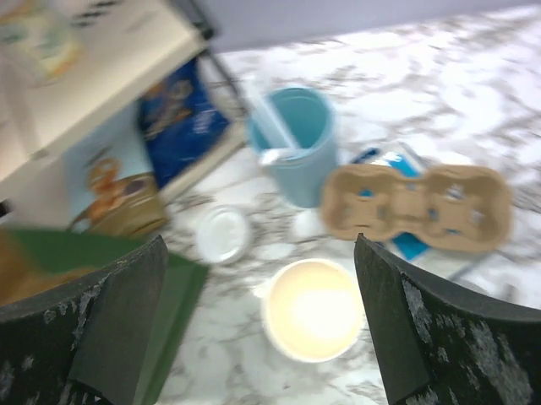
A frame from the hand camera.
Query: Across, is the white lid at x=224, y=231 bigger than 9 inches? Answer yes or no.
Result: no
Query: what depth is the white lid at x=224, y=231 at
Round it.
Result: 20 inches
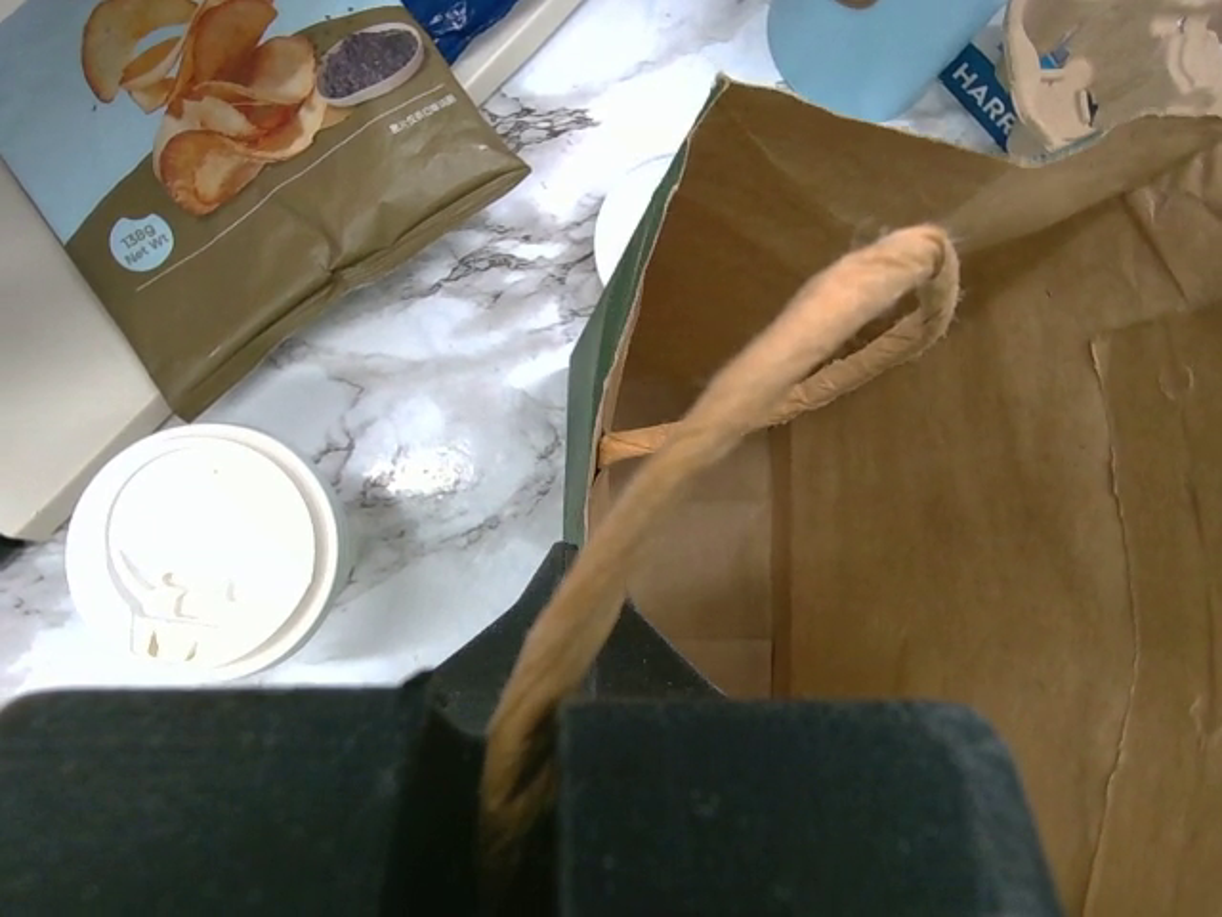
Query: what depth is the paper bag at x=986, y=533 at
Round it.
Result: 8 inches
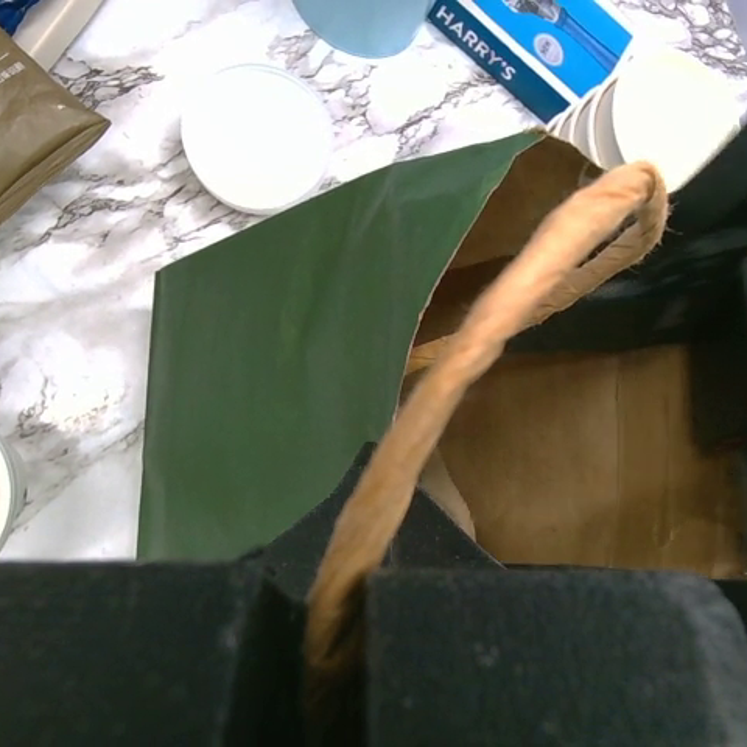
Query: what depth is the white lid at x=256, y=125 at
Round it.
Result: 15 inches
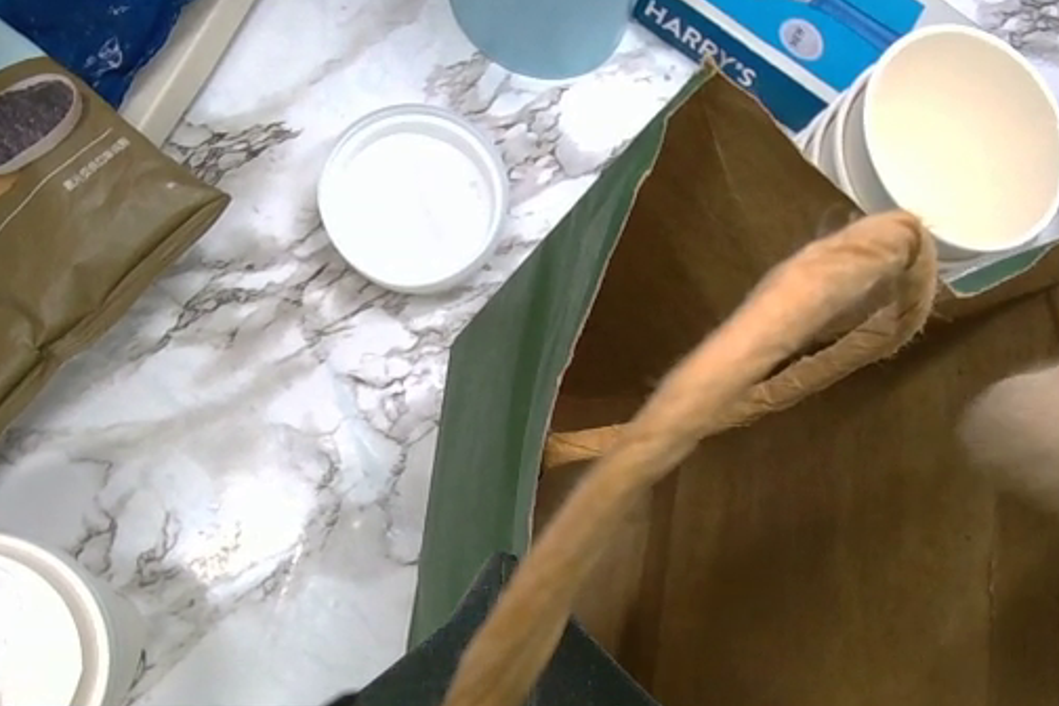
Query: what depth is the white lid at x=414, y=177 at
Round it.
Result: 16 inches
